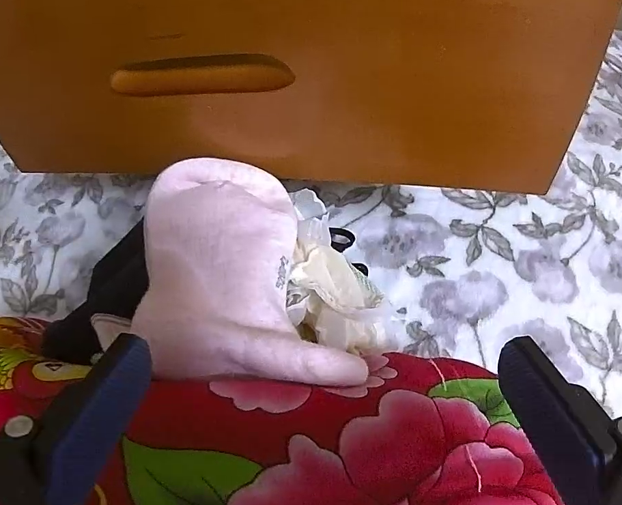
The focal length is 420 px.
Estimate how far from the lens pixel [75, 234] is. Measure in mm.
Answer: The camera is 385 millimetres from pixel [75, 234].
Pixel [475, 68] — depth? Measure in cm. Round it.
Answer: About 16 centimetres.
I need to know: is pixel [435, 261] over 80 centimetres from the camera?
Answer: no
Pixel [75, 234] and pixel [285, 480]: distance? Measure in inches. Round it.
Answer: About 14 inches, straight-line.
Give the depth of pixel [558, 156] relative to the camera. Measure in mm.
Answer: That's 189 millimetres.
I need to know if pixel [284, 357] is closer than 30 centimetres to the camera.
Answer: yes
